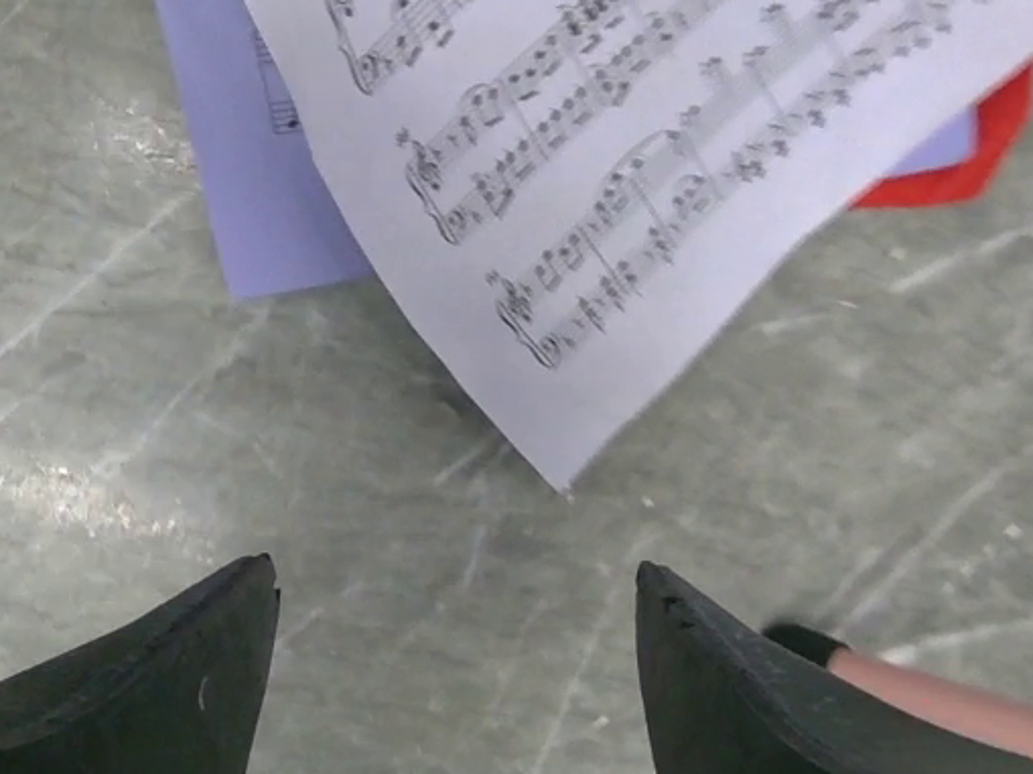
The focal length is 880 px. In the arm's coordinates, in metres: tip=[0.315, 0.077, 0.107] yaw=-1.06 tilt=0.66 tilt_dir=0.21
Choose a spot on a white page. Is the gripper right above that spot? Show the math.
White page: at (589, 145)
Where the gripper would land: (385, 447)
Offset right in the picture ≈ 0.052 m
Offset up in the picture ≈ 0.080 m
Picture right, in the arm's axes = (cos(yaw), sin(yaw)) = (cos(-1.06), sin(-1.06)) = (0.489, -0.872)
Picture up, in the arm's axes = (-sin(yaw), cos(yaw)) = (0.872, 0.489)
Move = offset right × picture right + offset up × picture up = 0.052 × (0.489, -0.872) + 0.080 × (0.872, 0.489) = (0.095, -0.006) m
New position = tip + move = (0.315, 0.077) + (0.095, -0.006) = (0.410, 0.071) m
Length of the move = √(0.095² + (-0.006)²) = 0.095 m
Lined up (within 0.02 m)? 0.095 ≥ 0.02, so no
